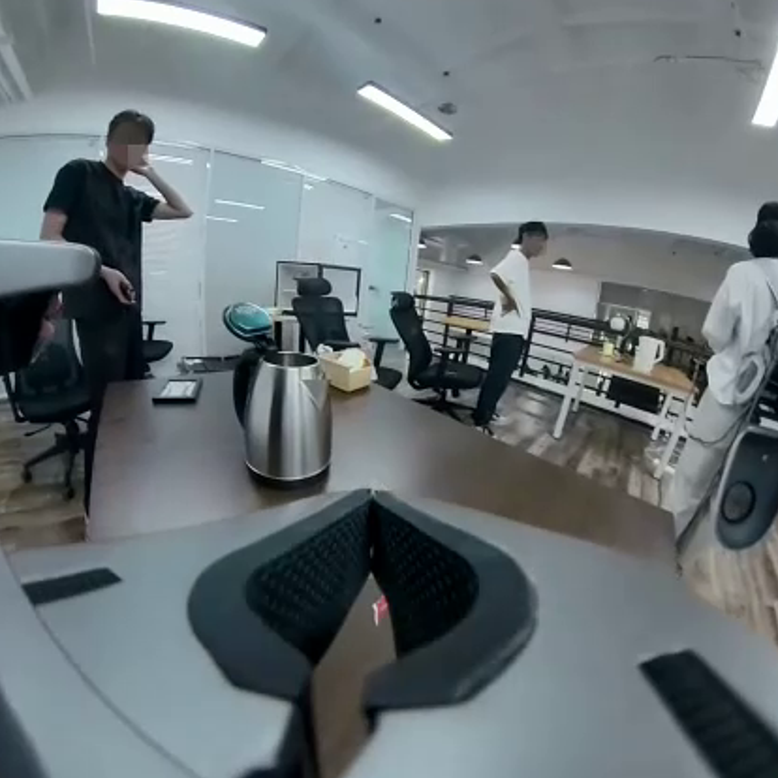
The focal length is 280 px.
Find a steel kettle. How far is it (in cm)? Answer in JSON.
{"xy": [282, 416], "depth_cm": 42.0}
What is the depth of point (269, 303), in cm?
324.7
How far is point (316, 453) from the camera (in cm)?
44.6
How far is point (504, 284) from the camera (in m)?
1.75
